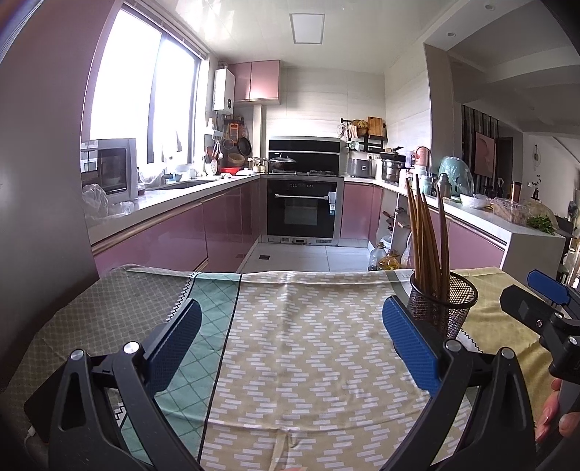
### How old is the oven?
The photo can't show how old the oven is.

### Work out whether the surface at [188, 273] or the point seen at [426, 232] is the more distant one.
The surface at [188, 273].

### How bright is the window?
Very bright, washed out to white

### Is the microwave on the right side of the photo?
No, it's on the left

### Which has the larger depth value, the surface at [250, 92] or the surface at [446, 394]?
The surface at [250, 92].

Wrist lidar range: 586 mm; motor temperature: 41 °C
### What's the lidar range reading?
586 mm

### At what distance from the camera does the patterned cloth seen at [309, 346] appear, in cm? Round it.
About 26cm.

